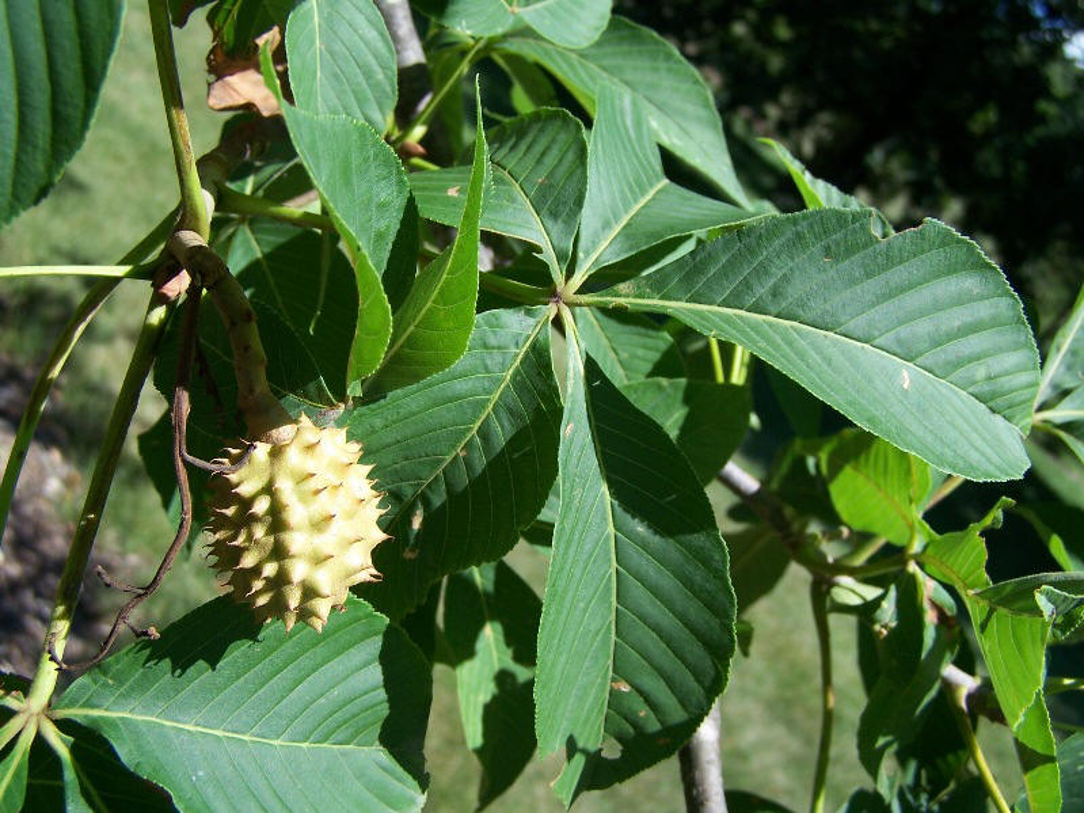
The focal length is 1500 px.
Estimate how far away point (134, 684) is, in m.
0.39
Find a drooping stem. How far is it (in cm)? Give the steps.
Pixel: (97, 500)
Edges: (31, 707), (158, 296)
Span in pixels = sqrt((158 - 31)^2 + (707 - 296)^2) = 430 px
Physical span ≈ 10.6 cm
Depth = focal length * physical span / span in pixels = 1500 * 10.6 / 430 = 37.0 cm
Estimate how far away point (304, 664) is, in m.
0.40
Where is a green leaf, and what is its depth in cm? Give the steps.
Pixel: (628, 593)
Edges: (567, 320), (628, 772)
Span in pixels = sqrt((628 - 567)^2 + (772 - 320)^2) = 456 px
Physical span ≈ 12.4 cm
Depth = focal length * physical span / span in pixels = 1500 * 12.4 / 456 = 40.8 cm
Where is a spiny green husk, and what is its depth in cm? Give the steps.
Pixel: (297, 524)
Edges: (270, 619), (319, 429)
Span in pixels = sqrt((319 - 270)^2 + (619 - 429)^2) = 196 px
Physical span ≈ 4.9 cm
Depth = focal length * physical span / span in pixels = 1500 * 4.9 / 196 = 37.5 cm
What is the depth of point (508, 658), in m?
0.54
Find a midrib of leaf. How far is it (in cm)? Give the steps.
Pixel: (786, 323)
Edges: (578, 299), (1018, 429)
Span in pixels = sqrt((1018 - 578)^2 + (429 - 299)^2) = 459 px
Physical span ≈ 12.9 cm
Depth = focal length * physical span / span in pixels = 1500 * 12.9 / 459 = 42.2 cm
